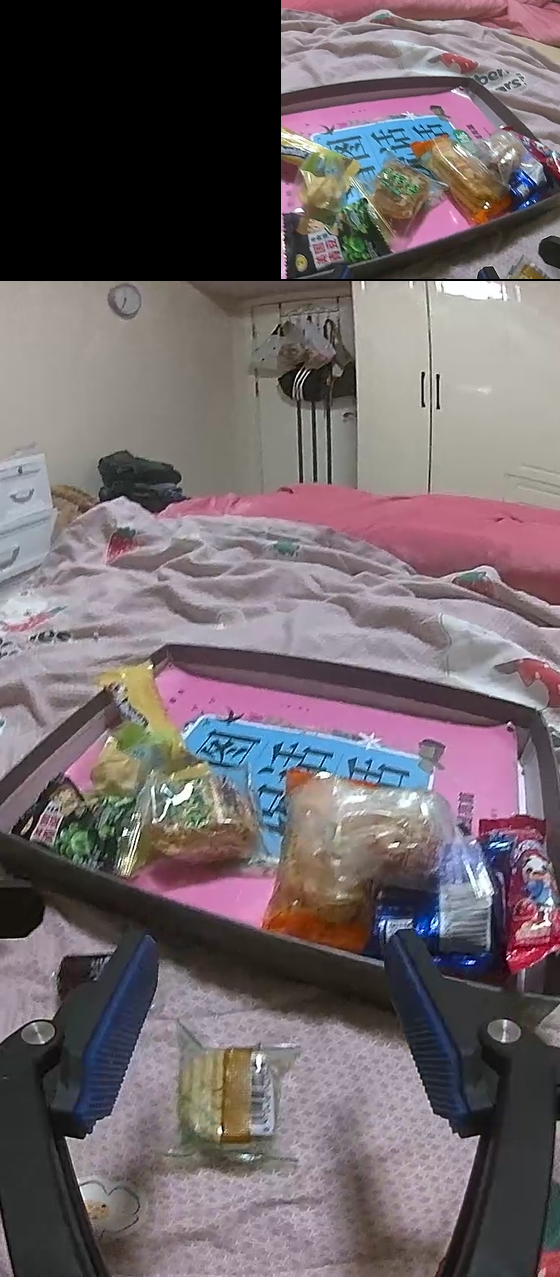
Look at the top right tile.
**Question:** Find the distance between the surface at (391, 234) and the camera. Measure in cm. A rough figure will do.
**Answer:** It's 18 centimetres away.

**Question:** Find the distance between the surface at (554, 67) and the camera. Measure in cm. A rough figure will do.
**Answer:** It's 56 centimetres away.

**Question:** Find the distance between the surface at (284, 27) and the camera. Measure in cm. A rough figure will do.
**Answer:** It's 47 centimetres away.

